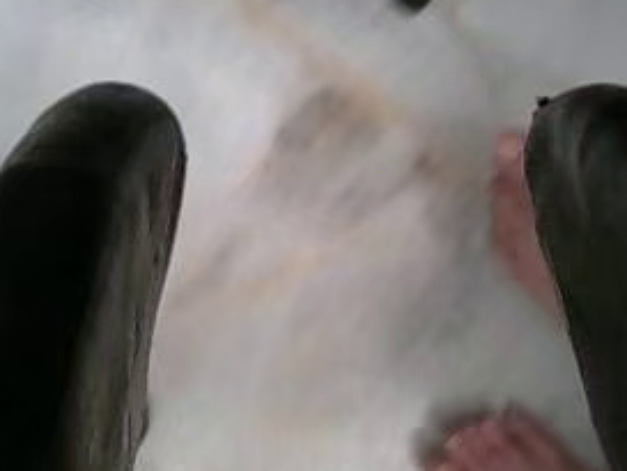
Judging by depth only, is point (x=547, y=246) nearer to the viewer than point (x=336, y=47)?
Yes.

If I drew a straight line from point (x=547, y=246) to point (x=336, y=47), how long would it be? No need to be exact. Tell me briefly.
Around 581 mm.

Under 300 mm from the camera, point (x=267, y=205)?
No.

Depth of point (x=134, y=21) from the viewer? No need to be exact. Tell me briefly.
Estimated at 643 mm.

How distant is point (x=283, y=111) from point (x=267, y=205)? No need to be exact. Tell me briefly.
Roughly 68 mm in a straight line.

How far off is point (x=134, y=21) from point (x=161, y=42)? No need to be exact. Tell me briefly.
Just about 23 mm.

